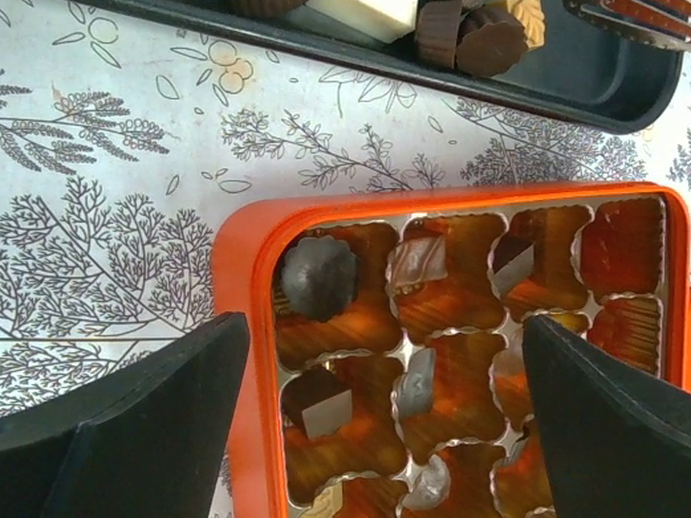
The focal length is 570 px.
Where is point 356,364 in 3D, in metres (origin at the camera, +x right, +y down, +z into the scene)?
(0.004, 0.038, 0.207)

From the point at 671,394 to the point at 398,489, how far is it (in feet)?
0.426

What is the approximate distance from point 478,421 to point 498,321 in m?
0.043

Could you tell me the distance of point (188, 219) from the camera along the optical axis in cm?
20.0

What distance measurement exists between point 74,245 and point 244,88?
3.00 inches

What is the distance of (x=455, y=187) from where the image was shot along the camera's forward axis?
0.796ft

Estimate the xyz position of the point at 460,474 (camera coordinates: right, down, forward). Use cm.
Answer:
(4.7, 8.8, 23.1)

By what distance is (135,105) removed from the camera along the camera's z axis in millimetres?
188

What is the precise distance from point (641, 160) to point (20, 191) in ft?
0.916

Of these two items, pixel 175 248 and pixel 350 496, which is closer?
pixel 175 248

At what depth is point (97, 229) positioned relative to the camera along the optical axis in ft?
0.618

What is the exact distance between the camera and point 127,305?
19.5 centimetres

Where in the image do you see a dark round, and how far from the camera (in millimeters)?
(318, 274), 197 millimeters

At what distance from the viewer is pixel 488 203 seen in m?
0.179

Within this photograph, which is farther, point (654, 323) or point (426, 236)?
point (654, 323)

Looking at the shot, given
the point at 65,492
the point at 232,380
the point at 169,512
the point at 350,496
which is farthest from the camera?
the point at 350,496

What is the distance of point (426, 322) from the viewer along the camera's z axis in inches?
8.26

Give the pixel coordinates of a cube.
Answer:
[324, 406]

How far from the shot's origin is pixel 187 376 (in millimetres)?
109
